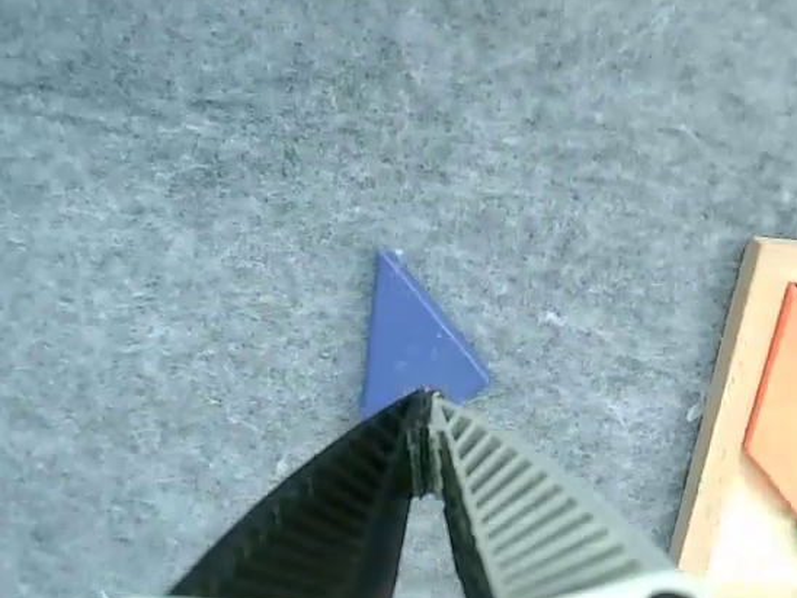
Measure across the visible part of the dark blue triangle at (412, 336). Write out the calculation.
Physical span: about 2.7 cm
Opposite edges: (369, 332), (467, 342)
Span in the image = sqrt((467 - 369)^2 + (342 - 332)^2) = 99 px
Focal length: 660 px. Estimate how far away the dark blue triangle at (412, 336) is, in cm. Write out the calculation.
Distance = focal length * physical span / span in the image = 660 * 2.7 / 99 = 18.0 cm
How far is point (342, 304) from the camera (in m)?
0.175
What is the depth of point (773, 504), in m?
0.194
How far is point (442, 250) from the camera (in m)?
0.170
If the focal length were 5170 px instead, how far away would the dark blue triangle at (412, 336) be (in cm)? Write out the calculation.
Distance = focal length * physical span / span in the image = 5170 * 2.7 / 99 = 141.0 cm
